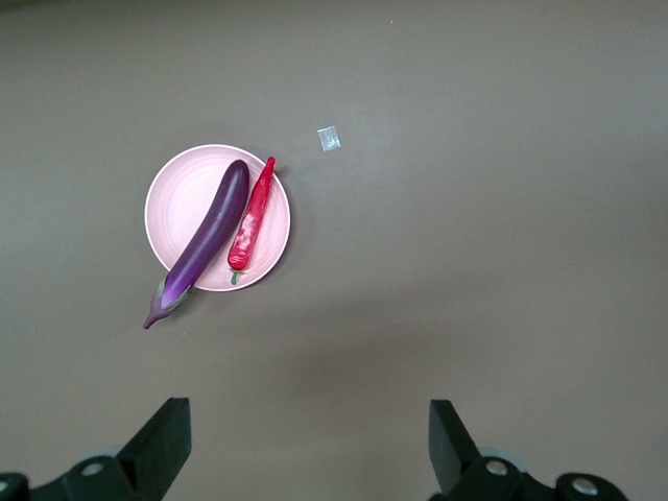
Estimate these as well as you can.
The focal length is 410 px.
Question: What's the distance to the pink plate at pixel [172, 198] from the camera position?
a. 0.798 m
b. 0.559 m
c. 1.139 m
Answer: b

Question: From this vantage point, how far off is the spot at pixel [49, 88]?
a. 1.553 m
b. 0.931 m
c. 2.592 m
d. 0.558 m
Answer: d

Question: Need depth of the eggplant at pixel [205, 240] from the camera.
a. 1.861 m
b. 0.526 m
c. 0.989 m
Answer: b

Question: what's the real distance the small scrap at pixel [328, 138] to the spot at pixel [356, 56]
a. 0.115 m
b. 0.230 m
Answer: a

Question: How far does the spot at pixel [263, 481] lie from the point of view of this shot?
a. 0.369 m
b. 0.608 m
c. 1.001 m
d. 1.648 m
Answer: b

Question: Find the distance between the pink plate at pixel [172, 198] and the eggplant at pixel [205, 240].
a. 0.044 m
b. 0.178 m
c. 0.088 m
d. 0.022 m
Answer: c

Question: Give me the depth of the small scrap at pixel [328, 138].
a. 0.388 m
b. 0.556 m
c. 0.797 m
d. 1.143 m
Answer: b

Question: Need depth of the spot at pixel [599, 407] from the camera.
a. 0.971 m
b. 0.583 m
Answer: b

